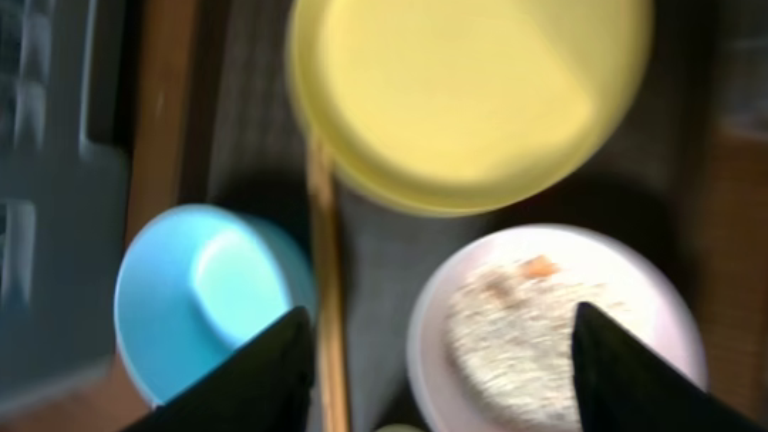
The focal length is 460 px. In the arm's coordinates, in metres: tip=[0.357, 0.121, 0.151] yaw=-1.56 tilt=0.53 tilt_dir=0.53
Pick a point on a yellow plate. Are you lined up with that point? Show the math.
Yellow plate: at (471, 23)
Going straight down, the gripper lands at: (514, 252)
Offset right in the image ≈ -0.025 m
Offset up in the image ≈ 0.122 m
Image right, in the arm's axes = (cos(yaw), sin(yaw)) = (cos(-1.56), sin(-1.56)) = (0.011, -1.000)
Image up, in the arm's axes = (-sin(yaw), cos(yaw)) = (1.000, 0.011)
Move = offset right · image right + offset up · image up = -0.025 · (0.011, -1.000) + 0.122 · (1.000, 0.011) = (0.122, 0.026) m
Goal = tip + move = (0.357, 0.121) + (0.122, 0.026) = (0.479, 0.147) m
Distance to move = √(0.122² + 0.026²) = 0.125 m
Lined up (within 0.02 m)? 0.125 ≥ 0.02, so no
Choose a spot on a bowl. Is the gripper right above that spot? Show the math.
Bowl: at (569, 243)
Going straight down, the gripper lands at: (514, 252)
Offset right in the image ≈ 0.027 m
Offset up in the image ≈ 0.006 m
Image right, in the arm's axes = (cos(yaw), sin(yaw)) = (cos(-1.56), sin(-1.56)) = (0.011, -1.000)
Image up, in the arm's axes = (-sin(yaw), cos(yaw)) = (1.000, 0.011)
Move = offset right · image right + offset up · image up = 0.027 · (0.011, -1.000) + 0.006 · (1.000, 0.011) = (0.006, -0.027) m
Goal = tip + move = (0.357, 0.121) + (0.006, -0.027) = (0.363, 0.094) m
Distance to move = √(0.006² + (-0.027)²) = 0.028 m
Lined up (within 0.02 m)? 0.028 ≥ 0.02, so no
